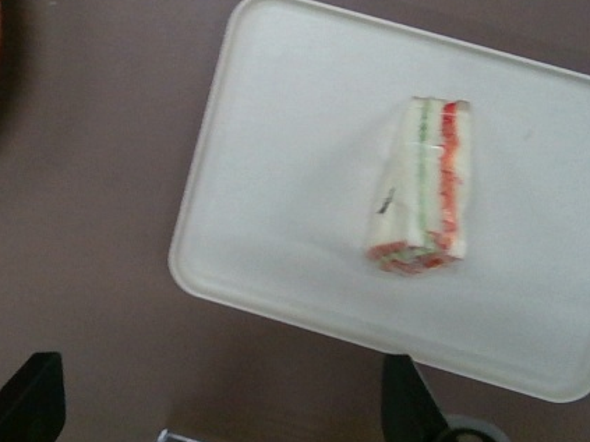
When you look at this photo, can you tell me which of the two, point (130, 32) or point (438, 179), is positioned farther away from the camera that took it?
=> Point (130, 32)
So how far is point (130, 32) from point (438, 179)?
=> 27.8 cm
From point (228, 336), how far is point (493, 324)?
=> 22.8 cm
Would you say point (183, 106) lies more than 90 cm from where the camera is?
=> No
depth of point (442, 275)
=> 46.6 cm
point (493, 324) further than 100 cm from cam
=> No
Point (228, 336) closer than point (398, 172)?
=> No
